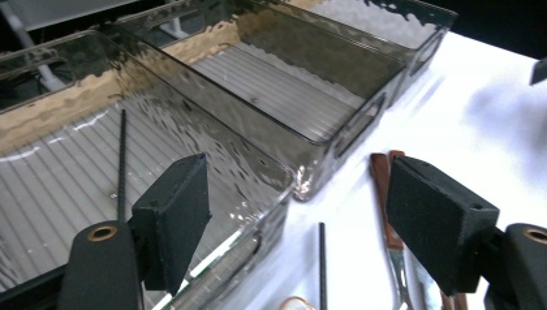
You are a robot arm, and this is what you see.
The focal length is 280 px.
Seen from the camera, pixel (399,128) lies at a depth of 12.7 inches.
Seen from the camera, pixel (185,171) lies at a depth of 3.4 inches.
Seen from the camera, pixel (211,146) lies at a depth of 9.1 inches.
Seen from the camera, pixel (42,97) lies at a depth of 10.6 inches.
